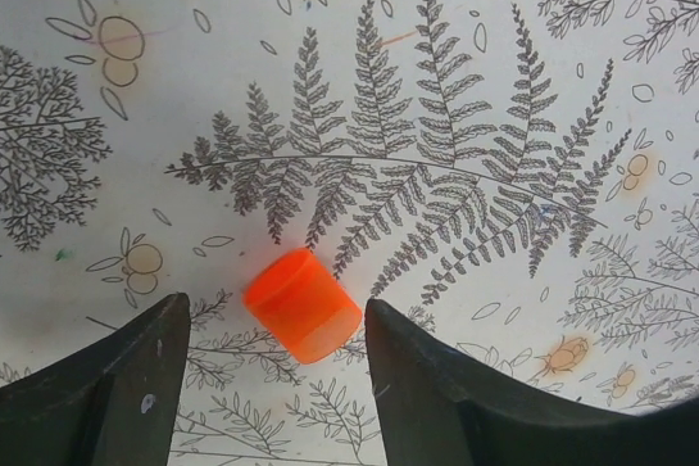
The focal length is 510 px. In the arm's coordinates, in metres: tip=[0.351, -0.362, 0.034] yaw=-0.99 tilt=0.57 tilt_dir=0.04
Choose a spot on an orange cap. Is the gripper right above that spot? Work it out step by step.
Orange cap: pixel (296, 299)
Where the gripper would land: (273, 307)
Gap right in the picture: about 0.007 m
Gap up in the picture: about 0.002 m
Picture right, in the arm's axes = (cos(yaw), sin(yaw)) = (cos(-0.99), sin(-0.99)) = (0.549, -0.836)
Picture up, in the arm's axes = (-sin(yaw), cos(yaw)) = (0.836, 0.549)
Move = gap right * picture right + gap up * picture up = 0.007 * (0.549, -0.836) + 0.002 * (0.836, 0.549) = (0.006, -0.005) m
Goal = tip + move = (0.351, -0.362) + (0.006, -0.005) = (0.357, -0.367) m
Distance to move = sqrt(0.006^2 + (-0.005)^2) = 0.008 m
Lined up (within 0.02 m)? 0.008 < 0.02, so yes
